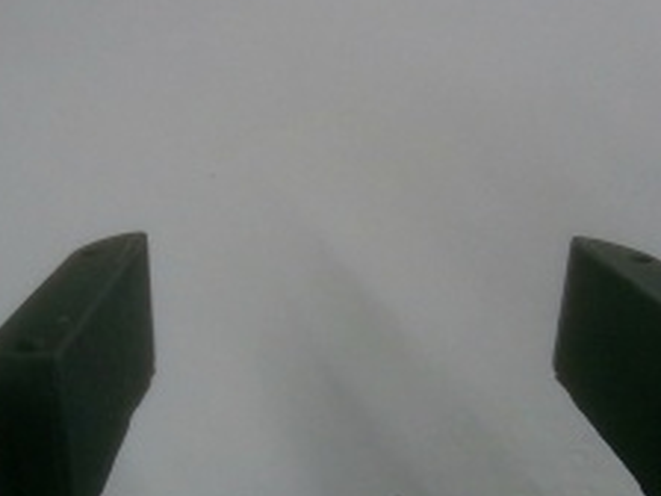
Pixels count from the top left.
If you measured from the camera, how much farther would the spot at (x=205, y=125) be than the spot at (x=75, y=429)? 14.5 cm.
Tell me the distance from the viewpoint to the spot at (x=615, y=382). 8.8 cm.
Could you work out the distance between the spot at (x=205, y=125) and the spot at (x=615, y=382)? 16.2 cm.
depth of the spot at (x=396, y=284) 18.8 cm.
